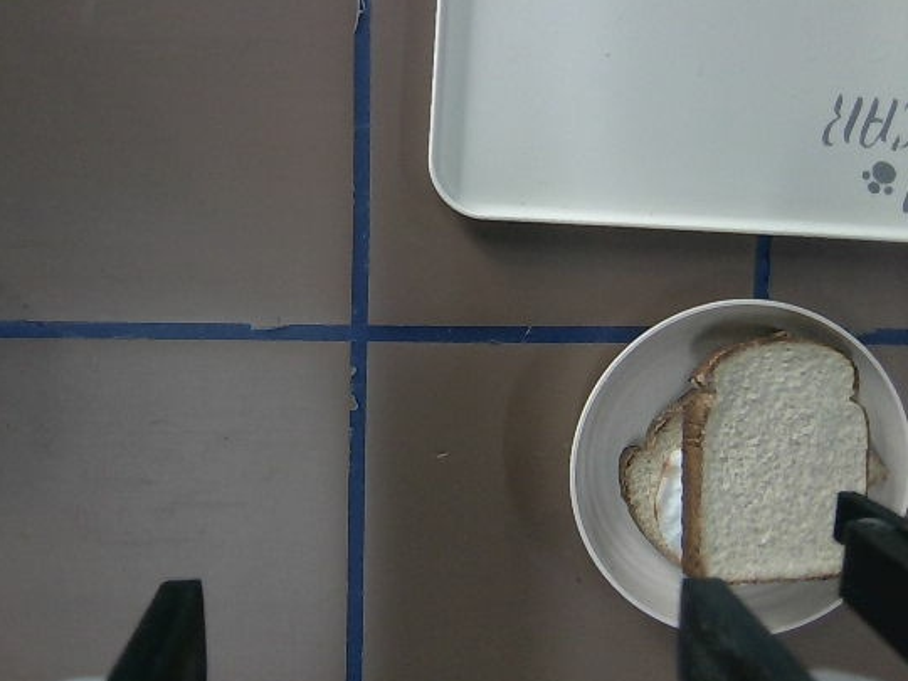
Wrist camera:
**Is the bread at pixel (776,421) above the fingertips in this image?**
Yes.

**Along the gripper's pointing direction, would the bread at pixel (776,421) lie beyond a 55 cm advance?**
no

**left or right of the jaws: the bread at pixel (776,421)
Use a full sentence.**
To bring the tool in line with the bread at pixel (776,421), nudge it right.

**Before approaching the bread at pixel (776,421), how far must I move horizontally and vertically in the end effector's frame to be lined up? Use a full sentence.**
Move the gripper 21.0 cm to the right and 3.1 cm down.

